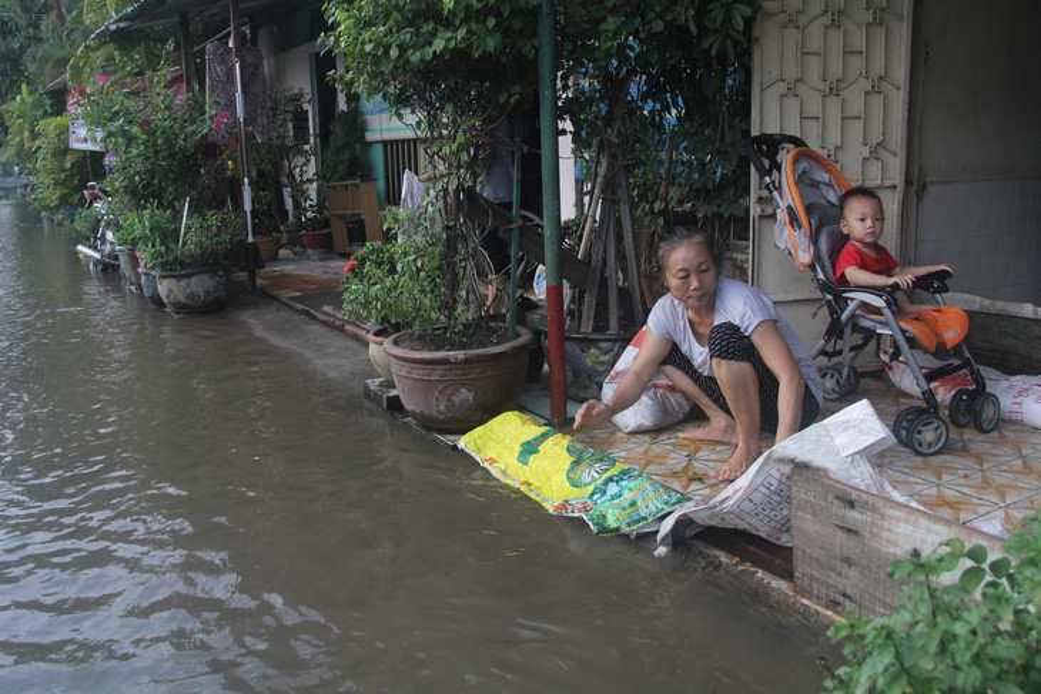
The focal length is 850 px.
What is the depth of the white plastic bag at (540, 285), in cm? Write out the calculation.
Edge pixels: (539, 264), (539, 300)
Actual span ≈ 26.2 cm
Span in pixels = 300 - 264 = 36 px
Depth = focal length × actual span / span in pixels = 850 × 26.2 / 36 = 618.6 cm
